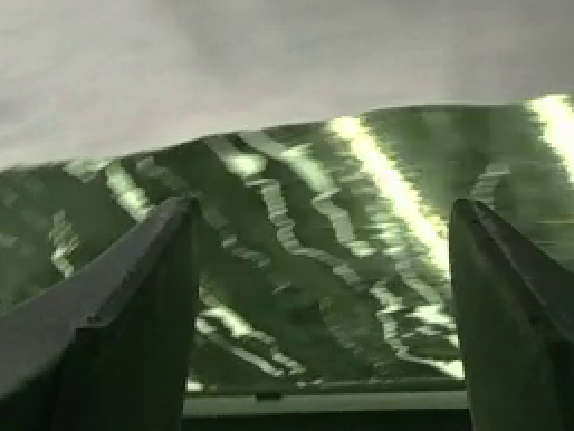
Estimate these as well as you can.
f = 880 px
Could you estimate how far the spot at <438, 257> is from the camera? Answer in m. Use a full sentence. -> The distance from the camera to the spot at <438, 257> is 0.214m.
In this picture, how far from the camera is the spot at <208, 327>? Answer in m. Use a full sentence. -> The camera sees the spot at <208, 327> at a depth of 0.278m.
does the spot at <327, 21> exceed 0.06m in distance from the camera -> yes
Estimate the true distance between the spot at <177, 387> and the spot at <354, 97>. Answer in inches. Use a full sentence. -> Measured in 3D, the distance from the spot at <177, 387> to the spot at <354, 97> is 2.8in.
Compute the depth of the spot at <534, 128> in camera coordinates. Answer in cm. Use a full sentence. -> In camera coordinates, the spot at <534, 128> has a depth of 16.9cm.
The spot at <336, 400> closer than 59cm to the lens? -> yes
